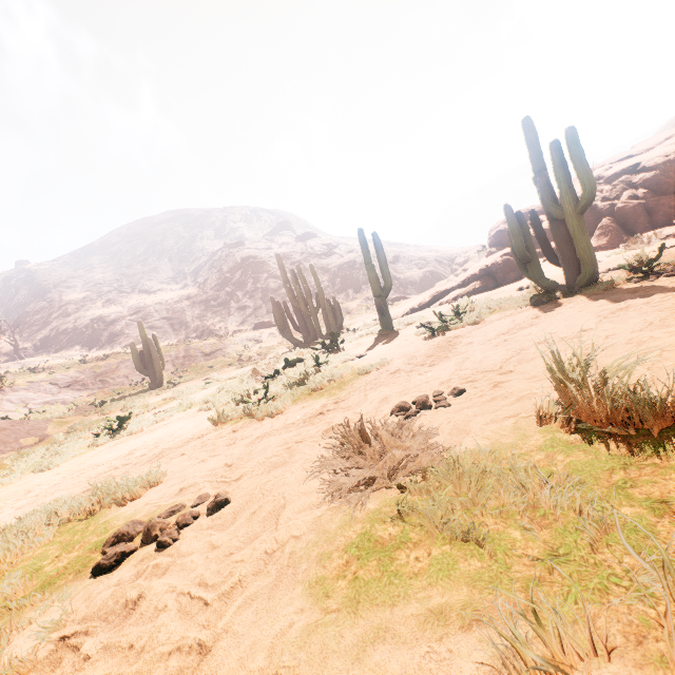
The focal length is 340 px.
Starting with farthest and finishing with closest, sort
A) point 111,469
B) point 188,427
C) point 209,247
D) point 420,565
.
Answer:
point 209,247 > point 188,427 > point 111,469 > point 420,565

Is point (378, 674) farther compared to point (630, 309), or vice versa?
point (630, 309)

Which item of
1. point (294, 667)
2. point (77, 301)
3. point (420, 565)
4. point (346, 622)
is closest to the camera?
point (294, 667)

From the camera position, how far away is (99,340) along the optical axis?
161 feet

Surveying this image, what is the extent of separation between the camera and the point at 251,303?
167 ft

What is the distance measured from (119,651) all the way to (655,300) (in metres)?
5.98

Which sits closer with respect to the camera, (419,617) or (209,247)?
(419,617)

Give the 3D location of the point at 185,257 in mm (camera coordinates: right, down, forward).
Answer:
(-33980, -17754, 75250)

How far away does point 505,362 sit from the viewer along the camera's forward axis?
12.4 feet

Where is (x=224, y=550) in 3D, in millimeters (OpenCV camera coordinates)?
(-638, 1196, 1899)

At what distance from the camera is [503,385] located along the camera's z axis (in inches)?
121

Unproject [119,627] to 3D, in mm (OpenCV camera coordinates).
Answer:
(-1019, 1355, 1579)

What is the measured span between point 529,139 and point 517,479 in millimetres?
8275

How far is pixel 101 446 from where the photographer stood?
7.24 m

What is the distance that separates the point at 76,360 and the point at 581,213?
153 ft

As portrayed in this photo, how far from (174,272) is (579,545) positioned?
81.1 m

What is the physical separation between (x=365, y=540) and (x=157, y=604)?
1.05 m

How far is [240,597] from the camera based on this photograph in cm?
146

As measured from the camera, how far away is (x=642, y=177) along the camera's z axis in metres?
14.4

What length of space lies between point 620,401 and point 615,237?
17161 millimetres

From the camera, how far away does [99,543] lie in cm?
245

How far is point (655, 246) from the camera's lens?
35.2 ft
